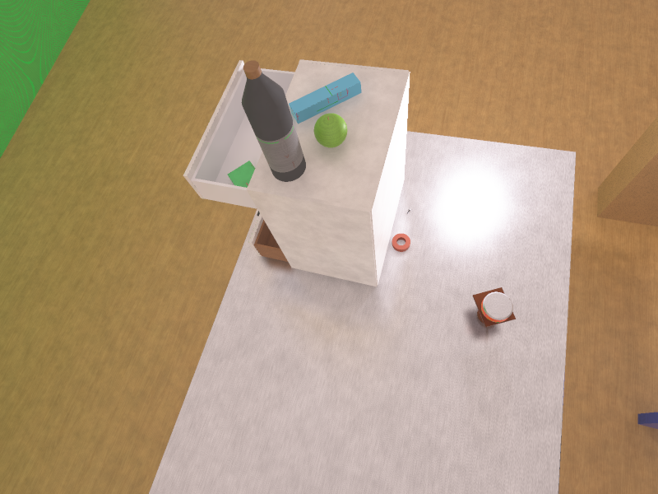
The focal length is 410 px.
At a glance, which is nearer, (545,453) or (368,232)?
(368,232)

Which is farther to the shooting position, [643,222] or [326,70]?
[643,222]

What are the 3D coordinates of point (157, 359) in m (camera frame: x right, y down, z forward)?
(-0.967, 0.633, 2.338)

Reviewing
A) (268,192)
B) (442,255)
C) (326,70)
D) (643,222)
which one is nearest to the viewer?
(268,192)

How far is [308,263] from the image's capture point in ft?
4.571

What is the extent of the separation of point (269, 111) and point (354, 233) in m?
0.400

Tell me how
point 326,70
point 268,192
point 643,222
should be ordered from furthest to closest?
point 643,222, point 326,70, point 268,192

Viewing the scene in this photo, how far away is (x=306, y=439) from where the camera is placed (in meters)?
1.252

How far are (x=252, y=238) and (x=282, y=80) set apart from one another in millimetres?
517

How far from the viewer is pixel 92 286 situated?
2590 mm

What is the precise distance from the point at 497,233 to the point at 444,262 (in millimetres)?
214

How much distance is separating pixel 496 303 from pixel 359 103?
0.693 metres

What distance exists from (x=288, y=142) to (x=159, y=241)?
6.687 feet

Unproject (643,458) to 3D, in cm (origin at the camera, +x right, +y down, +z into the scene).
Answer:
(140.2, 94.0, 184.8)

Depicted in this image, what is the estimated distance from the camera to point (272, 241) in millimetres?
1534

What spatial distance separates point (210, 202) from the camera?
2734 mm

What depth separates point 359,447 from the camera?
122.3 centimetres

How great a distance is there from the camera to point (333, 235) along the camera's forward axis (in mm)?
1130

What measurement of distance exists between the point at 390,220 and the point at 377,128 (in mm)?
408

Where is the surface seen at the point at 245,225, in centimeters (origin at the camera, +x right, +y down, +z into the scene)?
(-52.9, -13.8, 262.7)

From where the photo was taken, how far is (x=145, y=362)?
2.339 meters

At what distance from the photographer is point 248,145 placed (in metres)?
1.242

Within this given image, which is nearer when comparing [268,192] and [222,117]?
[268,192]
